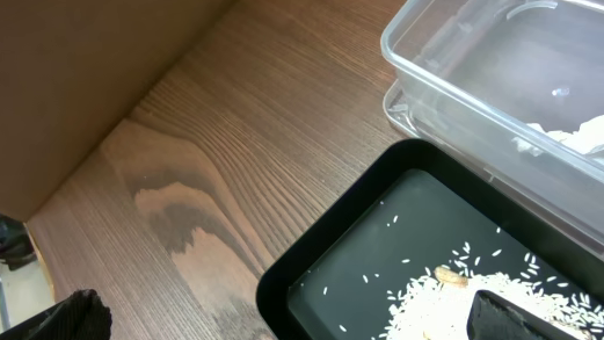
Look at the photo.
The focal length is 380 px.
[request] Determine whether pixel (86, 134) is located at a distance greater than 200 millimetres from the camera.
A) Yes
B) No
[reply] A)
[request] What's the depth to pixel (370, 296)?
A) 301 millimetres
B) 609 millimetres
[reply] A)
[request] how far between pixel (474, 159) and pixel (146, 229)
A) 338 millimetres
B) 936 millimetres
C) 1557 millimetres
D) 562 millimetres
[reply] A)
[request] What is the distance between the camera and pixel (502, 304)?
A) 48 millimetres
B) 250 millimetres
C) 144 millimetres
D) 83 millimetres
[reply] D)
[request] What's the camera depth reading for pixel (327, 308)?
A) 206 millimetres
B) 309 millimetres
[reply] B)
